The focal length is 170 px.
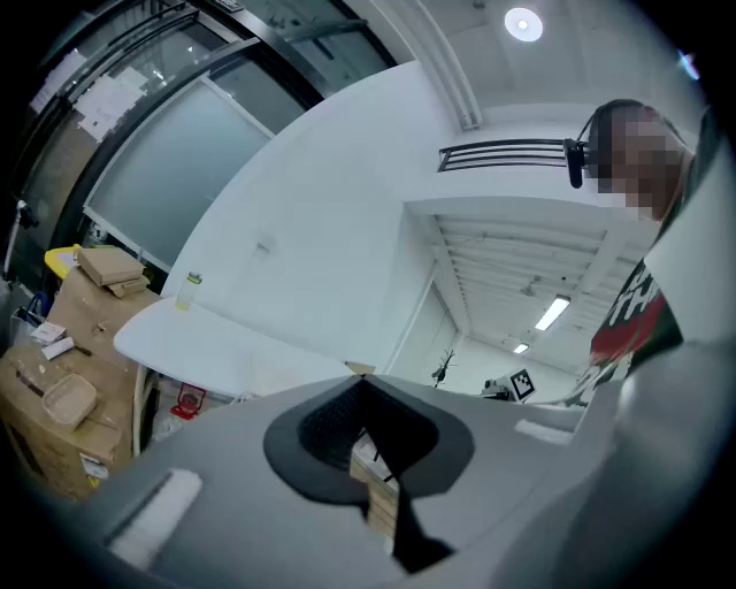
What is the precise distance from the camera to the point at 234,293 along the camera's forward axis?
86.7cm

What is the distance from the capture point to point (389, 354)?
2.218 metres

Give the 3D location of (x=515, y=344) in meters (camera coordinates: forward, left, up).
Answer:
(4.123, -4.563, -1.610)

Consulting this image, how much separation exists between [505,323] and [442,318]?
68.76 inches

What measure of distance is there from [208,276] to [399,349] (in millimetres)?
2204

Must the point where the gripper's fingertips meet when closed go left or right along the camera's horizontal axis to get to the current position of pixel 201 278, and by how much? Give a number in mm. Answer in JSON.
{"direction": "left", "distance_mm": 867}

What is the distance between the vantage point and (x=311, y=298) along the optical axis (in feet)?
4.041

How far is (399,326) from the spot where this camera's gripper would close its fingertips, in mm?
2205

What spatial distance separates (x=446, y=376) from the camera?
495.4 cm

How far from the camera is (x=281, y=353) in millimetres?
846

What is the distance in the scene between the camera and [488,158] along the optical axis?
1.530m

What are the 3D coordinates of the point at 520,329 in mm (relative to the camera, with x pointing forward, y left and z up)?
(3468, -3956, -976)

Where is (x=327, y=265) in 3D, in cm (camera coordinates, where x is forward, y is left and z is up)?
(126.6, 27.3, 19.3)

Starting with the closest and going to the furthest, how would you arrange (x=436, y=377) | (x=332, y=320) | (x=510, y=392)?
(x=510, y=392)
(x=332, y=320)
(x=436, y=377)

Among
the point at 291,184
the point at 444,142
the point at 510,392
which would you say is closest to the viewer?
the point at 510,392

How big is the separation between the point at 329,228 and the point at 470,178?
4.561ft

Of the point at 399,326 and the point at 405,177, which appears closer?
the point at 405,177

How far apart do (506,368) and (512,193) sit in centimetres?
566.9

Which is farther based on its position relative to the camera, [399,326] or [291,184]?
[399,326]

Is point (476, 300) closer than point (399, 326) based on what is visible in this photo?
No

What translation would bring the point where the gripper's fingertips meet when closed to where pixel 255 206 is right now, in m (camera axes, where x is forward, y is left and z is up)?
(0.731, 0.624, 0.537)

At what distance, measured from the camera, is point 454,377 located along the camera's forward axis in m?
4.857

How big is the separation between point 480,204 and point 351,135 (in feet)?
3.981

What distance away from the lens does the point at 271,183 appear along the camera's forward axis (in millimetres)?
861

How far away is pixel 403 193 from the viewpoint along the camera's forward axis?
1.684 metres

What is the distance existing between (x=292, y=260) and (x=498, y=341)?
6127mm

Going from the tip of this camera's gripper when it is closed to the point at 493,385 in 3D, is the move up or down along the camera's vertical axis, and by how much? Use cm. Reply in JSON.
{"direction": "down", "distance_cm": 16.1}
